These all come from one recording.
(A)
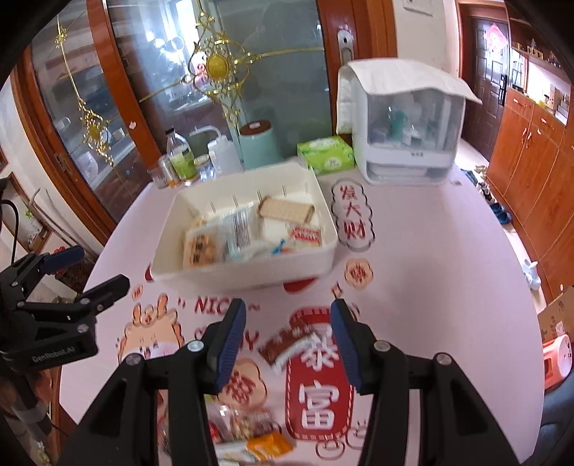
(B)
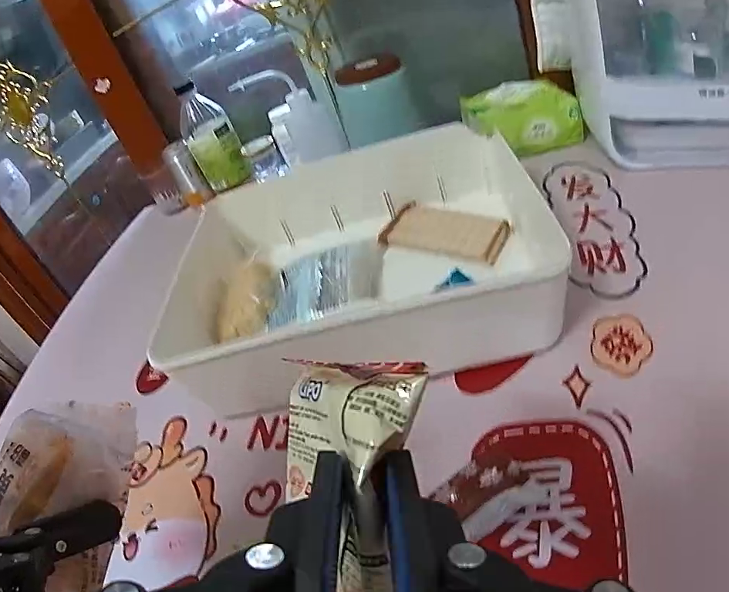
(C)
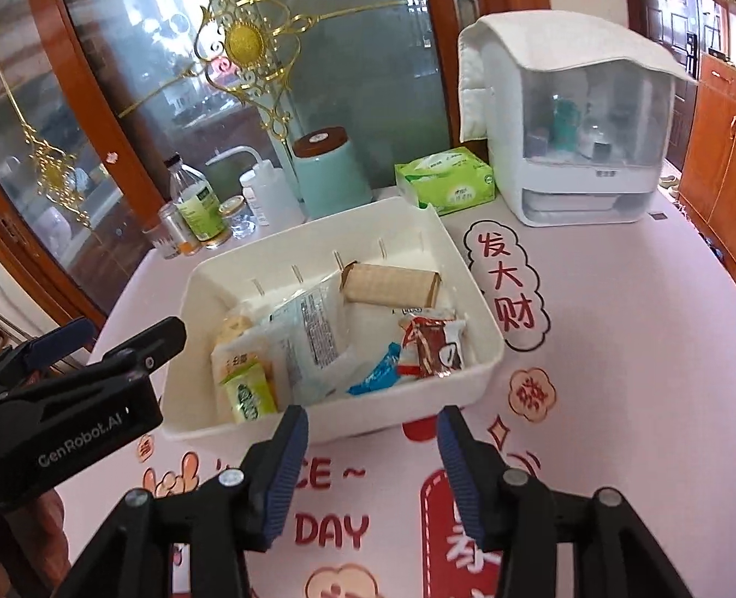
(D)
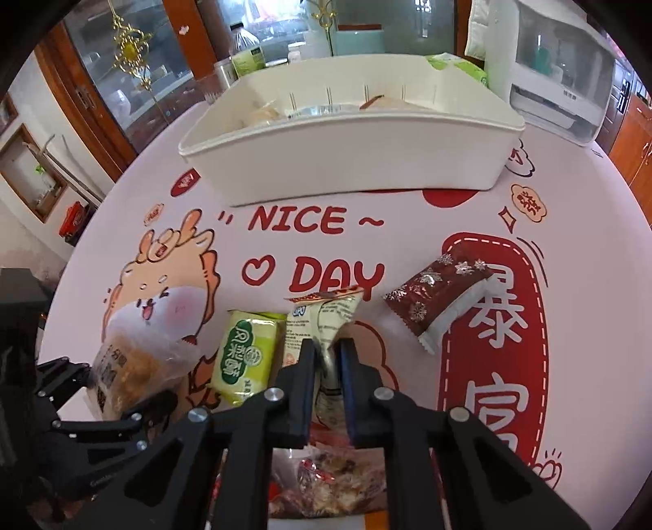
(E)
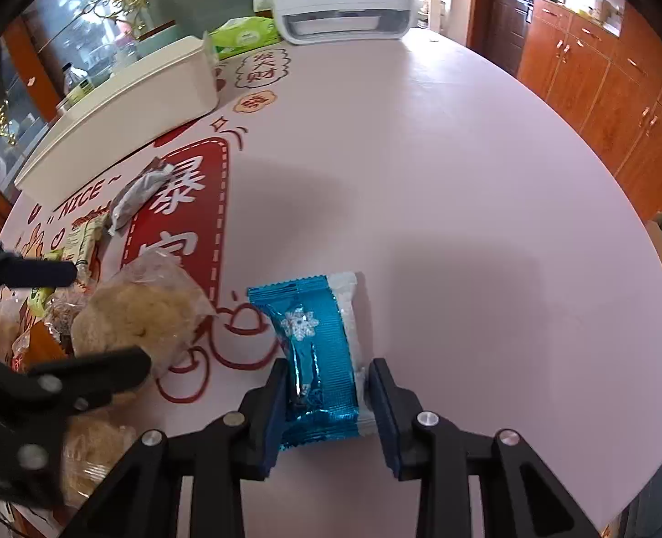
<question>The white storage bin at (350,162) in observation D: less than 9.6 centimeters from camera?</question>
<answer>nope</answer>
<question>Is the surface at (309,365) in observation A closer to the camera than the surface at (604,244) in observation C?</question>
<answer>yep</answer>
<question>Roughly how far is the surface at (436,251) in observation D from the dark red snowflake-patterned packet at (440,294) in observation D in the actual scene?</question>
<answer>4.8 centimeters</answer>
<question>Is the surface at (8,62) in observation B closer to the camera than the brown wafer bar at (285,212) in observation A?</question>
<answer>nope</answer>
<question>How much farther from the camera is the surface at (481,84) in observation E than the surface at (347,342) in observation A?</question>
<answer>19.7 centimeters</answer>
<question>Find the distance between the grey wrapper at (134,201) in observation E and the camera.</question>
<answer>18.9 centimeters</answer>
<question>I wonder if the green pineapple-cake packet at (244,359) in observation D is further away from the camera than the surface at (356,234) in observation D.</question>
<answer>nope</answer>
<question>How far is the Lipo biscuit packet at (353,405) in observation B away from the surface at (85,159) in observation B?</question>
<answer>100.3 centimeters</answer>
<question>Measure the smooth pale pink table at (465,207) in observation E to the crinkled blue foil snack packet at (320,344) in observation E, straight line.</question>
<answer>13.5 centimeters</answer>
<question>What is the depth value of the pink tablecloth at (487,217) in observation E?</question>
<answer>16.6 centimeters</answer>
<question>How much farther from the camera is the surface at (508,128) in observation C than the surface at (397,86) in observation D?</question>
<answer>5.2 centimeters</answer>
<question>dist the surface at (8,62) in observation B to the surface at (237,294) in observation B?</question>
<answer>80.2 centimeters</answer>
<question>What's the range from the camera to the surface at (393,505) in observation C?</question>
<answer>24.7 centimeters</answer>
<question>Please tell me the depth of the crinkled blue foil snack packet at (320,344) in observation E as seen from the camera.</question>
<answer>10.8 centimeters</answer>
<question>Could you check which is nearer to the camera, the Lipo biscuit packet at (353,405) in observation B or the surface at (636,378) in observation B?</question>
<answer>the Lipo biscuit packet at (353,405) in observation B</answer>
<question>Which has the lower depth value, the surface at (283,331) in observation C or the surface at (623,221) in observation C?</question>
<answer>the surface at (283,331) in observation C</answer>
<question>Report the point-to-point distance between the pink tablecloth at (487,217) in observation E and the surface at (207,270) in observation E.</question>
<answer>18.5 centimeters</answer>
